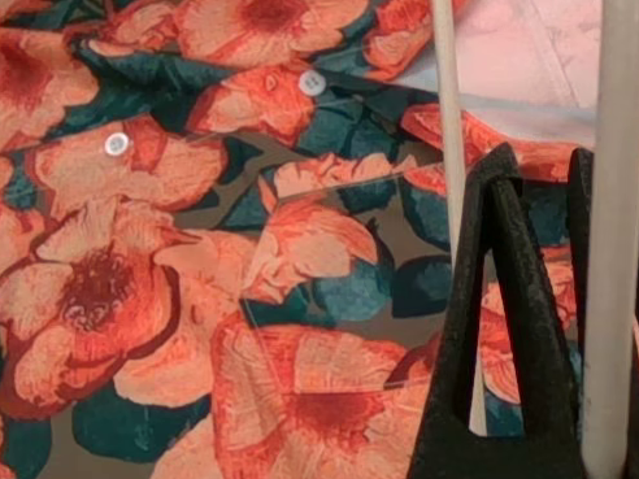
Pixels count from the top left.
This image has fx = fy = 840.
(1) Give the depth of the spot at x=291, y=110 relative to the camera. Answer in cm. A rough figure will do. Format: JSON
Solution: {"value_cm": 38}
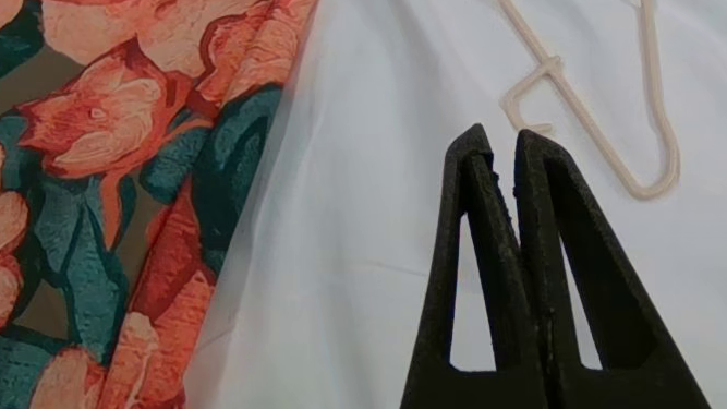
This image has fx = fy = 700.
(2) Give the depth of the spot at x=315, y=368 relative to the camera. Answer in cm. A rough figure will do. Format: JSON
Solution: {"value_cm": 25}
